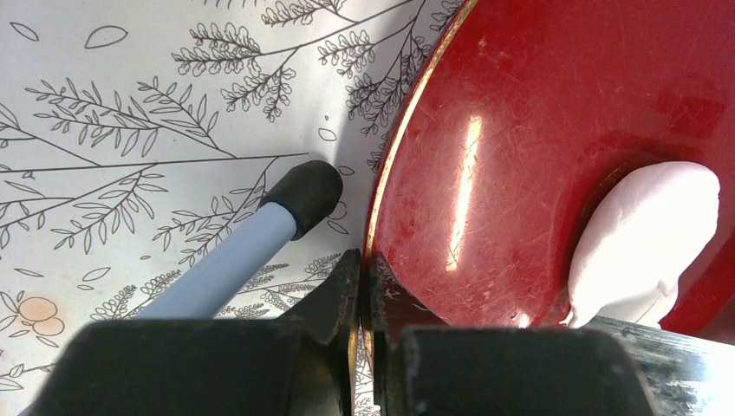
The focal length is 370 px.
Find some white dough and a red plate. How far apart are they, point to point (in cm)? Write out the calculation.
White dough: pixel (649, 231), depth ≈ 17.7 cm
Red plate: pixel (575, 91), depth ≈ 15.0 cm
Difference across the image ≈ 7.8 cm
Depth difference = 17.7 − 15.0 = 2.7 cm
Straight-line distance = √(difference across the image² + depth difference²) = √(7.8² + 2.7²) = 8.3 cm
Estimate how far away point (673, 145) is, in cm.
18.0
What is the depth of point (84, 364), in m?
0.032
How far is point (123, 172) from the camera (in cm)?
11.7
